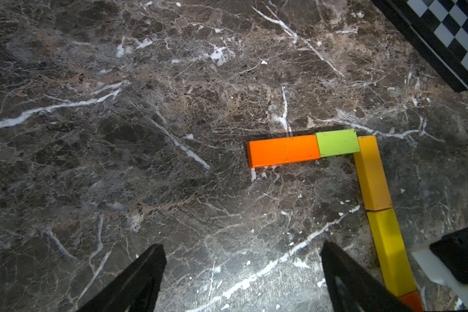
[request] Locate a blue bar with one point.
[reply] Not visible.
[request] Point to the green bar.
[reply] (337, 143)
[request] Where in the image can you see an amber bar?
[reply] (372, 172)
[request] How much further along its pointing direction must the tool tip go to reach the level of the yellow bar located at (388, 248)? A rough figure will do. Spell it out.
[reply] Eight centimetres.
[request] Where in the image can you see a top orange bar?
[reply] (282, 150)
